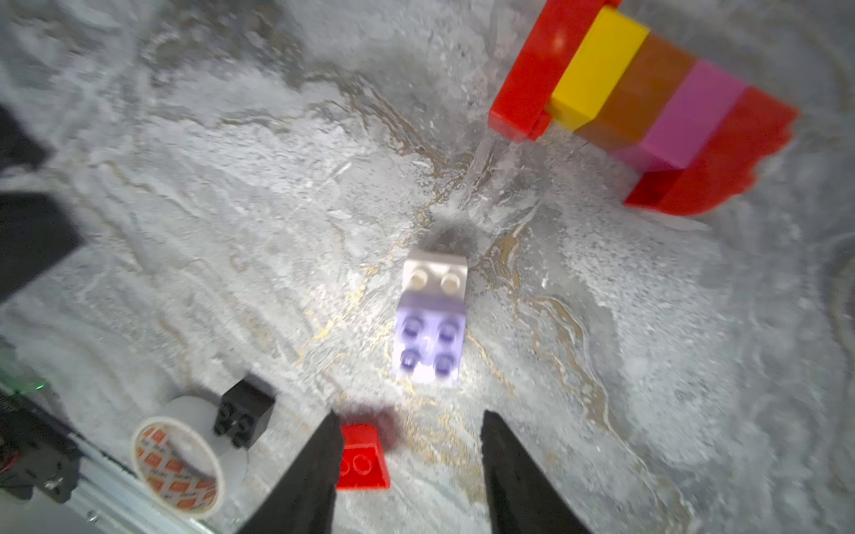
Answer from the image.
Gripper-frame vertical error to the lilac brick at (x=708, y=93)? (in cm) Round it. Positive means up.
9

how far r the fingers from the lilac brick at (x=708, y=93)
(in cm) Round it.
15

